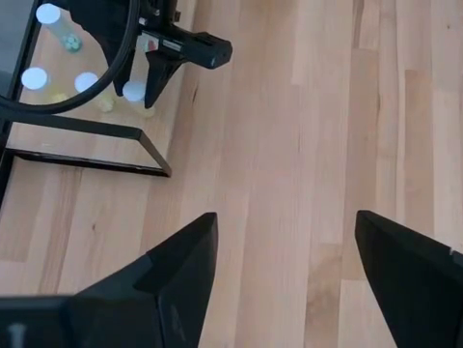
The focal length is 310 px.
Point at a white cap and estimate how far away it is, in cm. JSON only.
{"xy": [35, 75], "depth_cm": 34.7}
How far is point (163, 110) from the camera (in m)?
0.419
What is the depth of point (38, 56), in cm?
41.4
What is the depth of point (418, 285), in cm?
7.3
